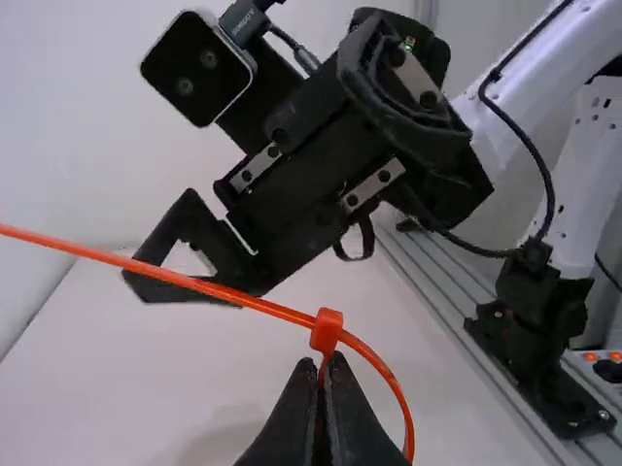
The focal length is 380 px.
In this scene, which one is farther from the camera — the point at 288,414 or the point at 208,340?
the point at 208,340

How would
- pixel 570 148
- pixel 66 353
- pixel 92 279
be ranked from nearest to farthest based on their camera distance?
pixel 570 148
pixel 66 353
pixel 92 279

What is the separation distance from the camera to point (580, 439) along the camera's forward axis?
40.0 cm

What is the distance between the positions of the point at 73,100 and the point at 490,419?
2.973 feet

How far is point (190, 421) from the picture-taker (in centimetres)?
45.9

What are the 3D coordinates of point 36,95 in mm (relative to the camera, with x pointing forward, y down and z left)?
(733, -276, 552)

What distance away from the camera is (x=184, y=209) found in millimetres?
173

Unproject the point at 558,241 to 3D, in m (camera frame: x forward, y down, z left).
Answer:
(0.389, 0.005, -0.247)

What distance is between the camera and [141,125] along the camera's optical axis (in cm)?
79.6

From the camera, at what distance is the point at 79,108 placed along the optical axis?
759mm

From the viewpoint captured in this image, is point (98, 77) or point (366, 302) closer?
point (366, 302)

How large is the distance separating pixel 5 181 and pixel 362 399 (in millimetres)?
804

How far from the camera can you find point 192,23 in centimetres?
16.9

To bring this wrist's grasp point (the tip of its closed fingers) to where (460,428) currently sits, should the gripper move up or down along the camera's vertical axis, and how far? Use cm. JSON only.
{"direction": "down", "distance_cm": 19.4}

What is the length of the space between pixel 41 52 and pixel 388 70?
83.3cm

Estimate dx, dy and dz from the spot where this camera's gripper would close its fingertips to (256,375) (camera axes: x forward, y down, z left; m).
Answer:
(0.433, 0.159, 0.089)

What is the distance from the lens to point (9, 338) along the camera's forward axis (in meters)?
0.599

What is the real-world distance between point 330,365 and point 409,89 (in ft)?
0.379

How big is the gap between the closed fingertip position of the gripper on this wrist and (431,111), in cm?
11.3

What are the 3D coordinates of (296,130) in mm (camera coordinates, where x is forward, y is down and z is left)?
(178, -50, 11)

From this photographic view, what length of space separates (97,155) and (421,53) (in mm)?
780

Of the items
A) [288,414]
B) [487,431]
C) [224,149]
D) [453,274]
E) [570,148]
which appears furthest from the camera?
[224,149]

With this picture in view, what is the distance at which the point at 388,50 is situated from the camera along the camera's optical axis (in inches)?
5.89

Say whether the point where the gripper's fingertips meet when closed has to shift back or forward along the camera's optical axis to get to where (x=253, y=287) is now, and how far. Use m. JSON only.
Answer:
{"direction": "forward", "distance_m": 0.092}

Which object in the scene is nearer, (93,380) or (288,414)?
(288,414)

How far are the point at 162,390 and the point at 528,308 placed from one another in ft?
1.527

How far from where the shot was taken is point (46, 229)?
0.759 metres
